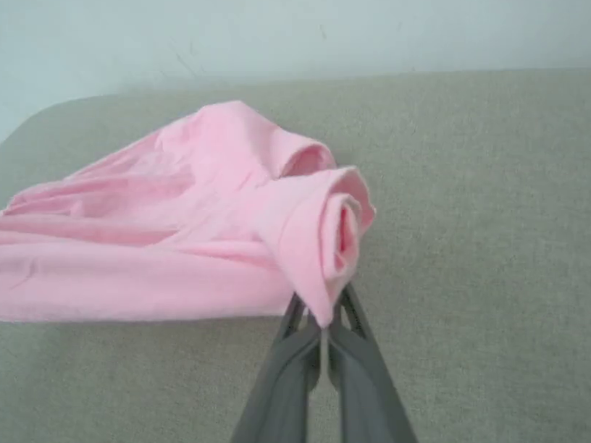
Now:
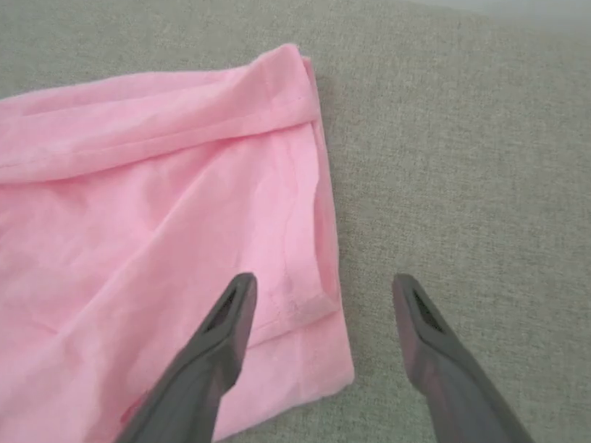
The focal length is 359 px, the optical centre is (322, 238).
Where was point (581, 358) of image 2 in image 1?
[581, 222]
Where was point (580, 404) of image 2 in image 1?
[582, 245]
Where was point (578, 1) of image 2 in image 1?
[586, 51]
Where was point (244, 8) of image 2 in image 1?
[357, 88]
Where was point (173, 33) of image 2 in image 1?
[320, 104]
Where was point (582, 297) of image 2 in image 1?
[579, 192]
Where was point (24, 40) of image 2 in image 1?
hidden
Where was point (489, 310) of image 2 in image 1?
[514, 202]
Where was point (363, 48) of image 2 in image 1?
[427, 94]
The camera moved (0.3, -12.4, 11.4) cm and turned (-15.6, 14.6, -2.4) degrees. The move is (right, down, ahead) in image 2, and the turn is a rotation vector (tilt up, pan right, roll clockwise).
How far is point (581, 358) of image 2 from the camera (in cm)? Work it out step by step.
In image 1: (581, 222)
Lens distortion: too large to triangulate
Depth by eye ≈ 14.7 cm
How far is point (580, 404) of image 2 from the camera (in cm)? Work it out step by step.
In image 1: (582, 245)
Lens distortion: too large to triangulate
Depth by eye ≈ 14.1 cm
